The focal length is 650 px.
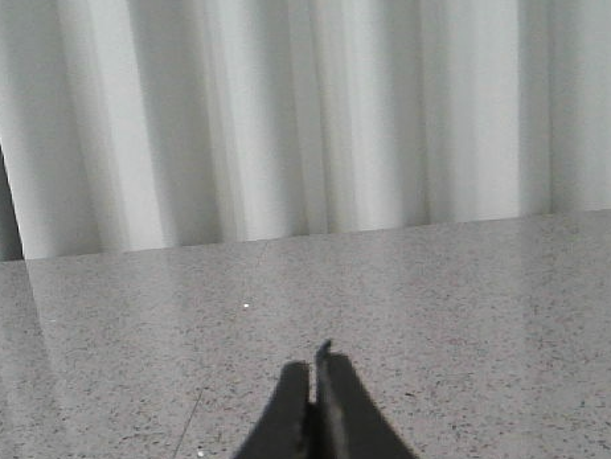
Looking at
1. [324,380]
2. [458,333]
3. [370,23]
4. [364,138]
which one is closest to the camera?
[324,380]

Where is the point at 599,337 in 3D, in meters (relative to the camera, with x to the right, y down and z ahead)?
(0.184, 0.068, 0.410)

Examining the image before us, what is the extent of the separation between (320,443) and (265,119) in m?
0.616

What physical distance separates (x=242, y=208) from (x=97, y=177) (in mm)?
171

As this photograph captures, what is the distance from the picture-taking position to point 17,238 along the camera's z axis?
773 millimetres

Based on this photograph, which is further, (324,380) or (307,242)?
(307,242)

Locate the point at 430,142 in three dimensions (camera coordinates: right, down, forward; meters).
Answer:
(0.137, -0.096, 0.716)

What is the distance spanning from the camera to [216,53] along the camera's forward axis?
0.685 m

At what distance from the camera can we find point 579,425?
32.2 cm

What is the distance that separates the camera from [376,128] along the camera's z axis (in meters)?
0.688

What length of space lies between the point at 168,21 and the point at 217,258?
255mm

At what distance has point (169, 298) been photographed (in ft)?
1.859

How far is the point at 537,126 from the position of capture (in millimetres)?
690

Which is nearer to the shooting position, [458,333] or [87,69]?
[458,333]

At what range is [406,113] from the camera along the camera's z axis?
69.4 cm

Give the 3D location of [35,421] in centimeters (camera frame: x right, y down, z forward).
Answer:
(-15.8, 11.2, 38.3)

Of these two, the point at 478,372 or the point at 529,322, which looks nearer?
the point at 478,372

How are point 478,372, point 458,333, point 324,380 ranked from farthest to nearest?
point 458,333, point 478,372, point 324,380

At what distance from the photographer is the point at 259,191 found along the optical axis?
0.715 metres

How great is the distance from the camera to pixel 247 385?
1.299 feet

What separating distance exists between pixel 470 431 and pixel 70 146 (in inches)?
22.66

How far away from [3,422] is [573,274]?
422 mm

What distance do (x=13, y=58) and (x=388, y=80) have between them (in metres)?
0.395
